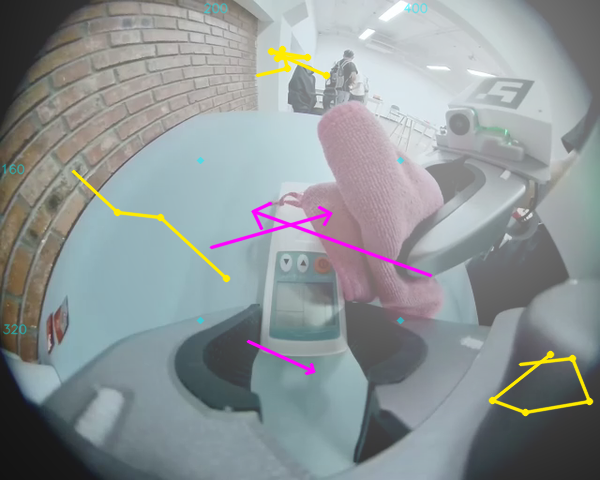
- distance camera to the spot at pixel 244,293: 3.9 inches
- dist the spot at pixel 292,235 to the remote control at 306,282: 1.4 inches
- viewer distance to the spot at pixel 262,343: 2.6 inches
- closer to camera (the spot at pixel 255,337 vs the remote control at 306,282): the spot at pixel 255,337
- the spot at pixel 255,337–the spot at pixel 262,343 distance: 0.3 inches
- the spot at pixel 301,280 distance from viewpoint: 3.5 inches
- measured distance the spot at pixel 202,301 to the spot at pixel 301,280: 3.3 inches
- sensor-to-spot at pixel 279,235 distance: 4.2 inches
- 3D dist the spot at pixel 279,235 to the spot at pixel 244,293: 2.1 inches
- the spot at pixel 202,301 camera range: 3.6 inches
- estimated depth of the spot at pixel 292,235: 4.2 inches
